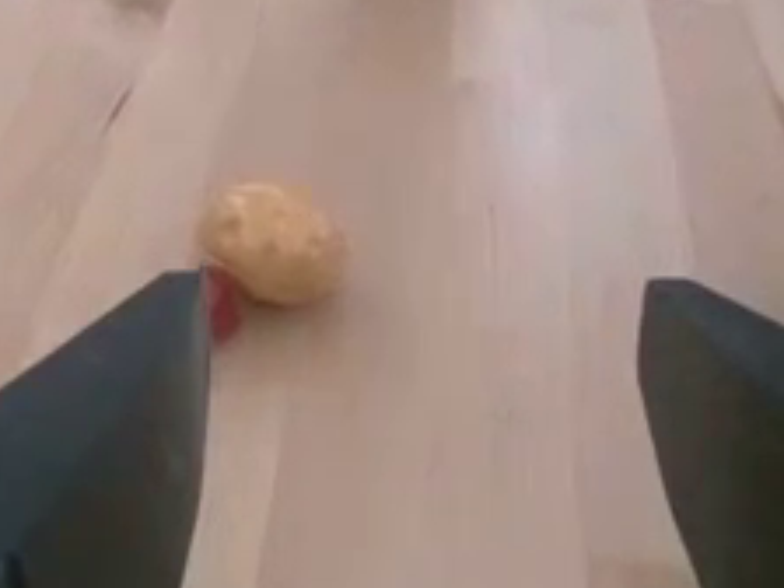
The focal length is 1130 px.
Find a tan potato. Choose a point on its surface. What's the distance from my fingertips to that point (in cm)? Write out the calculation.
Where the fingertips would meet: at (418, 357), depth ≈ 10.9 cm
Tan potato: at (267, 236), depth ≈ 38.7 cm
Ahead = object depth - fingertip depth = 38.7 - 10.9 = 27.8 cm
Right of the fingertips ≈ -2.5 cm
Down from the fingertips ≈ 0.6 cm
Distance = √(ahead² + right² + down²) = √(27.8² + (-2.5)² + 0.6²) = 27.9 cm
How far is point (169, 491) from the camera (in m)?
0.098
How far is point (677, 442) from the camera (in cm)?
9.5
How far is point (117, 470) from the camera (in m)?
0.082
